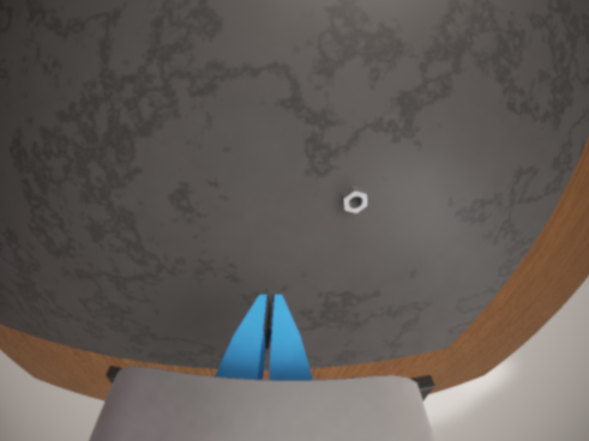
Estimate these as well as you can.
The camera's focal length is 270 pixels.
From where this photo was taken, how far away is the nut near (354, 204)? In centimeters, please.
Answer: Around 19.1 centimeters
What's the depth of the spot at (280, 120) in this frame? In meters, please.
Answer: Around 0.153 meters
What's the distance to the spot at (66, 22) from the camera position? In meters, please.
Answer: Around 0.092 meters
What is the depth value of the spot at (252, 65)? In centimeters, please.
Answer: Around 13.2 centimeters
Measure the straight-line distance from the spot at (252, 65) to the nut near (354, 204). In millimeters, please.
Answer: Around 115 millimeters
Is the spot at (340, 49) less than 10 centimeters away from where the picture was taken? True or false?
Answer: False
